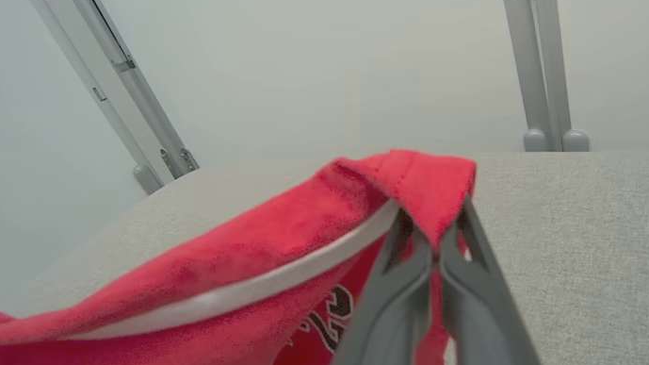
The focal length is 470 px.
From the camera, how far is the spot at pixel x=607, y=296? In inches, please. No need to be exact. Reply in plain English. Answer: About 10 inches.
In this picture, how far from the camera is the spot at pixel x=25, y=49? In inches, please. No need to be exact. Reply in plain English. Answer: About 46 inches from the camera.
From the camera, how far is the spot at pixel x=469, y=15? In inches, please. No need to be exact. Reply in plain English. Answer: 28 inches, roughly.
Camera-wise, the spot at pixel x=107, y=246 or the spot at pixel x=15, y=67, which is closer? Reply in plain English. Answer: Looks like the spot at pixel x=107, y=246.
